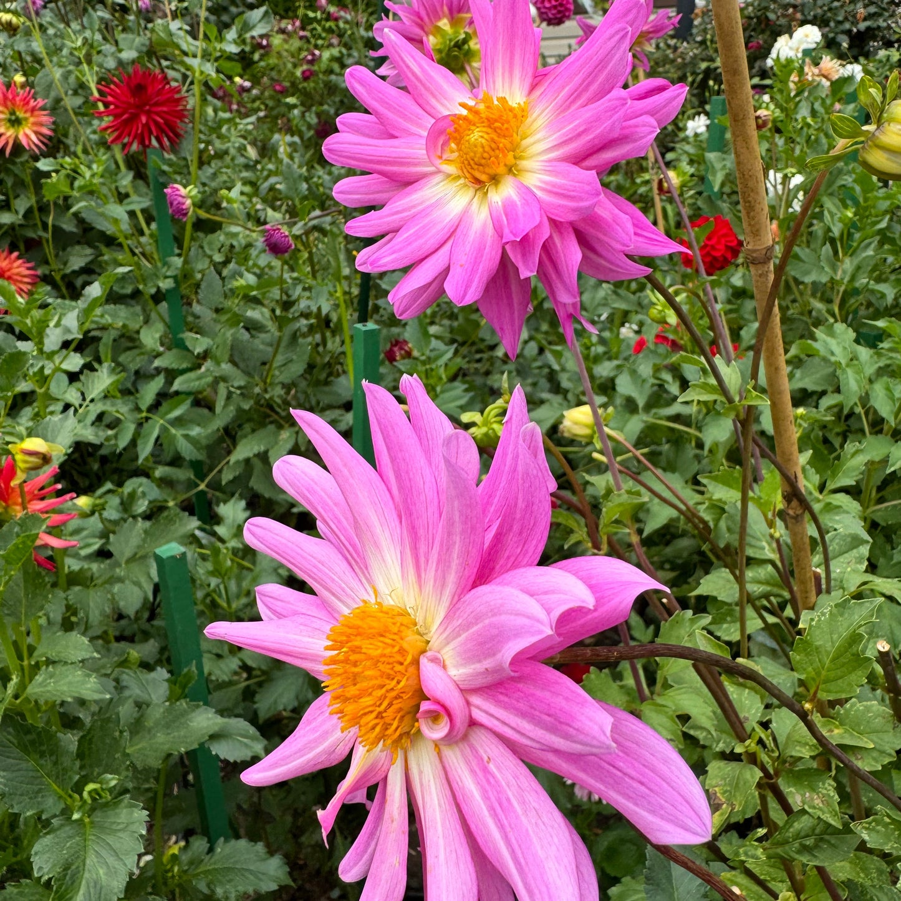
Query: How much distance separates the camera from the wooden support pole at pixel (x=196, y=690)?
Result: Approximately 0.99 m
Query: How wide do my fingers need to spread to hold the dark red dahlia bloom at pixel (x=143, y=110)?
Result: Approximately 0.11 m
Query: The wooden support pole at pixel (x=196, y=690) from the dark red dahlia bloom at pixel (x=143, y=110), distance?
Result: Approximately 0.75 m
